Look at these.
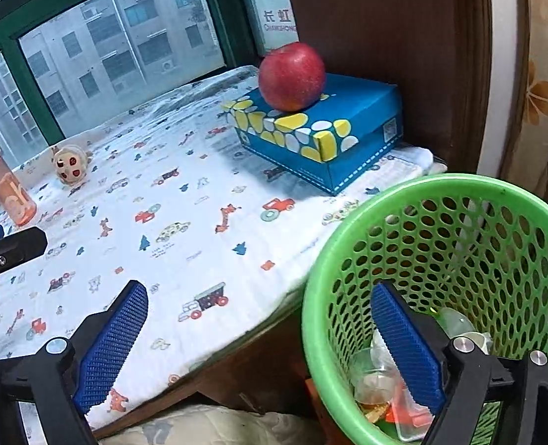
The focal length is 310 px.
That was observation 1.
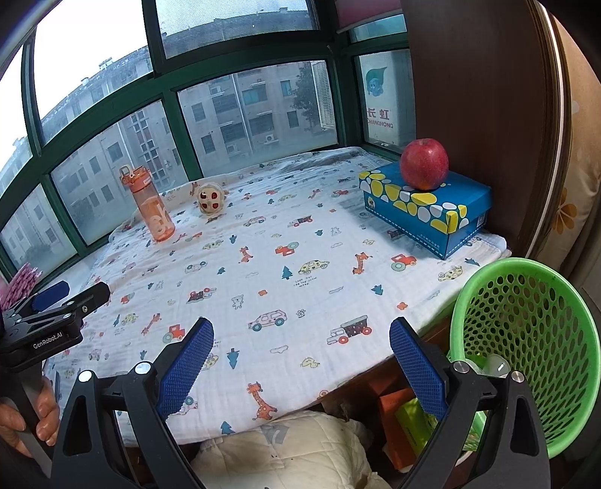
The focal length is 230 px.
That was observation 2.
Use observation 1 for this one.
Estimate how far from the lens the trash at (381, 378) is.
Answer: 12.0 inches
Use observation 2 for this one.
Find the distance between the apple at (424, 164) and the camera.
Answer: 11.8 inches
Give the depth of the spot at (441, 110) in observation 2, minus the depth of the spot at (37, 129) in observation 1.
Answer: -11.8 inches
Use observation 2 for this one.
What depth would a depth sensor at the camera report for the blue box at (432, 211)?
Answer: 11.6 inches
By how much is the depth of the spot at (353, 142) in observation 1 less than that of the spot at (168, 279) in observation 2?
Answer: 3.9 inches
